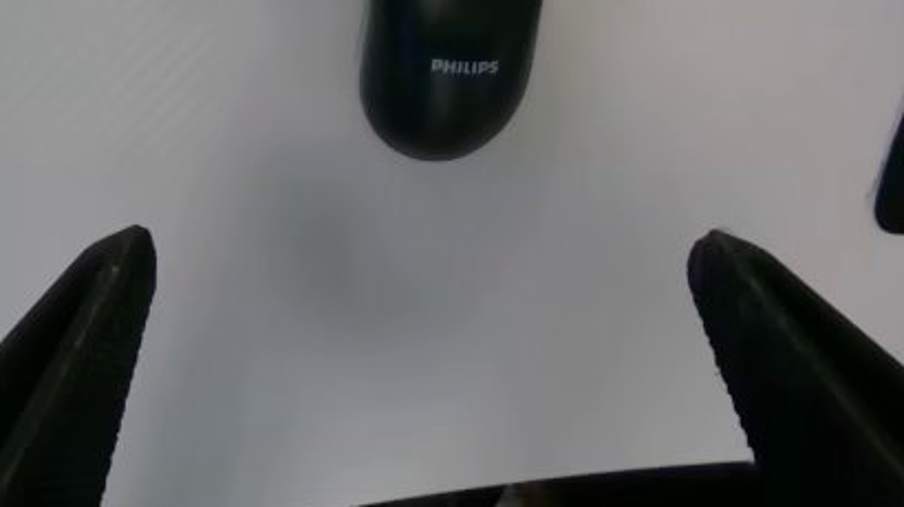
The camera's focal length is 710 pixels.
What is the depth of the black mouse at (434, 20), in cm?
21.3
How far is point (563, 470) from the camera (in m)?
0.322
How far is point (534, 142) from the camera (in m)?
0.257
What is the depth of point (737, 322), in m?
0.104
